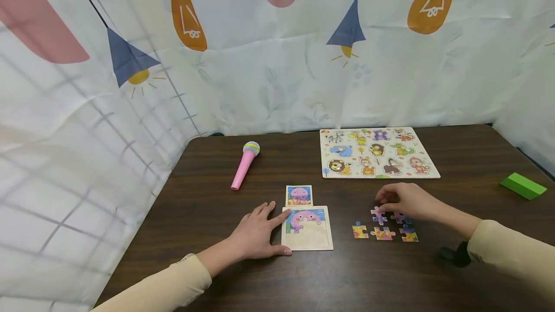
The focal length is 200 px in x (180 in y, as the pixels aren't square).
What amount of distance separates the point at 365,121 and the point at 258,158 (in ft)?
1.27

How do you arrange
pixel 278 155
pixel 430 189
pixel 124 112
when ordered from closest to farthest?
pixel 124 112, pixel 430 189, pixel 278 155

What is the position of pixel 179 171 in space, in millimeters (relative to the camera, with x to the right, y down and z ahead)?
(-332, 55, 627)

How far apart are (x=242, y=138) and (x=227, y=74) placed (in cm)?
25.9

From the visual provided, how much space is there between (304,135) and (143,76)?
1.623 feet

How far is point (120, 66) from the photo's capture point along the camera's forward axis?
1.478ft

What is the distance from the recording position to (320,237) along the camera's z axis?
437 mm

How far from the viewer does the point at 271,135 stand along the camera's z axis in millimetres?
730

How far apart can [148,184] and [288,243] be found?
15.69 inches

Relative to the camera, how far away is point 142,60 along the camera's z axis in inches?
19.91

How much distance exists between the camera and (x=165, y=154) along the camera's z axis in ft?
2.02

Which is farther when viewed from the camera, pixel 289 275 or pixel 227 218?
pixel 227 218

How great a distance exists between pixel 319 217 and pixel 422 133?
460 millimetres

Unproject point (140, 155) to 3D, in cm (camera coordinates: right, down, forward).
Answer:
(-36.4, -0.2, 50.2)

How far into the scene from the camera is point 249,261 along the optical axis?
425 millimetres

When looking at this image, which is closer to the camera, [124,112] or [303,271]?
[303,271]

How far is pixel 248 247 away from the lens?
0.35m

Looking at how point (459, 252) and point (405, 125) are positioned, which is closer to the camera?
point (459, 252)

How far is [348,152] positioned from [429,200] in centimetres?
27.1

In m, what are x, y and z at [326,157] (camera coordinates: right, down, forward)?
(0.123, 0.006, 0.604)

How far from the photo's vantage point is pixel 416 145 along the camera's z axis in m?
0.60

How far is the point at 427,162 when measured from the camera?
557 mm

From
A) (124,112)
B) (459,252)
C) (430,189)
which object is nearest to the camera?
(459,252)
